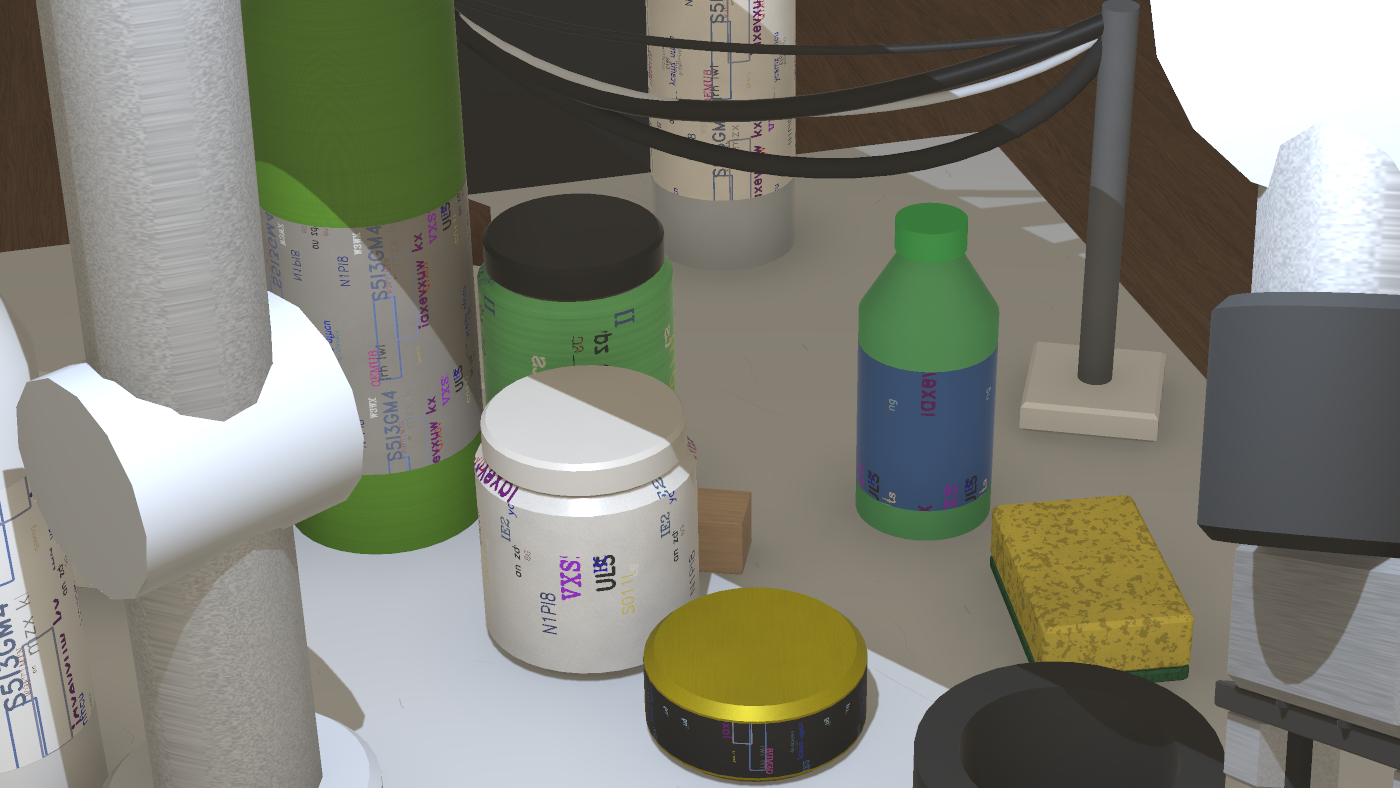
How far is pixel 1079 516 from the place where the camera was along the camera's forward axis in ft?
3.327

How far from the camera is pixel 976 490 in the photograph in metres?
1.054

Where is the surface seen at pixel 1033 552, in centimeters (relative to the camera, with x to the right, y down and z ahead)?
(13.4, 6.4, 99.2)

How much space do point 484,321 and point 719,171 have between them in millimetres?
262

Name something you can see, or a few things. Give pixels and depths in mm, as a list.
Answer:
- sponge (1091, 587): 969 mm
- cube (724, 530): 1026 mm

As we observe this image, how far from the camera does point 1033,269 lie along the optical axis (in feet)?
4.187

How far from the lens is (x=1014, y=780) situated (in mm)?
902

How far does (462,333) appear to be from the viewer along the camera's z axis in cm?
103.0

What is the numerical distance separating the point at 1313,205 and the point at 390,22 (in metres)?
0.525

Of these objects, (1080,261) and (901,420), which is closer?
(901,420)

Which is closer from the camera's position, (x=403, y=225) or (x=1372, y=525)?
(x=1372, y=525)

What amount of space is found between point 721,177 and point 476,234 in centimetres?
13.2

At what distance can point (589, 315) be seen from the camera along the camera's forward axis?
0.999 metres

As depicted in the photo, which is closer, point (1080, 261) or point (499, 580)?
point (499, 580)

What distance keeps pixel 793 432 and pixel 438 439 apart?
0.599 feet

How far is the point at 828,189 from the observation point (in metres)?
1.365

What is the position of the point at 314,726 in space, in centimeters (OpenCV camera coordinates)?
(-13.4, 11.5, 85.4)

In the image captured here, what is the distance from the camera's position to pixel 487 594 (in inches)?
38.69
